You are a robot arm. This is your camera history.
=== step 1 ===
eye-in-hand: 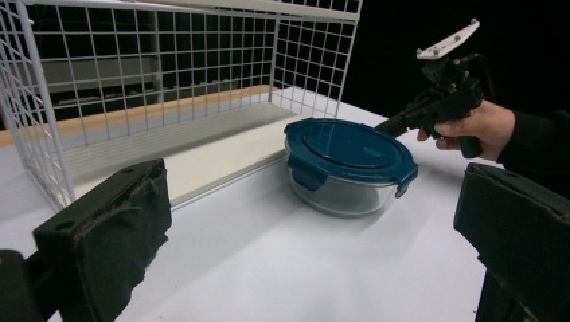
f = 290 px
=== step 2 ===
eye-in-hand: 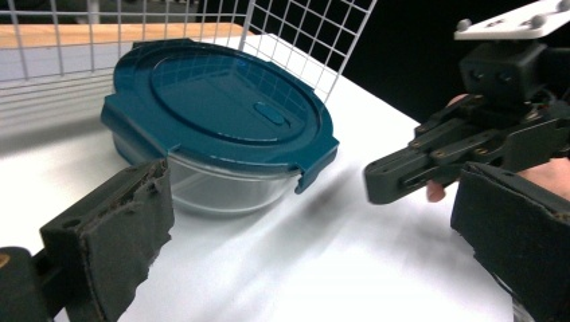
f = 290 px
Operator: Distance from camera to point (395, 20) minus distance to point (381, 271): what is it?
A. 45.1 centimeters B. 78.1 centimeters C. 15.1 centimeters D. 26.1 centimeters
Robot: A
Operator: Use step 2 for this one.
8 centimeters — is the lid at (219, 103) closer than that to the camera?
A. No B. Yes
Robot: A
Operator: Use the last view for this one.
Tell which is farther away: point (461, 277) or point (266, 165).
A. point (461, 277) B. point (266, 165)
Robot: A
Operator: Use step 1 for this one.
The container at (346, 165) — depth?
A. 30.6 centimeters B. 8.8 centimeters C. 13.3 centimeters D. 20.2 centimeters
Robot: A
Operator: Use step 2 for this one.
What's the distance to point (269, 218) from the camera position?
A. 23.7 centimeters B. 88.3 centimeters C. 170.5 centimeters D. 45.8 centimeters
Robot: A
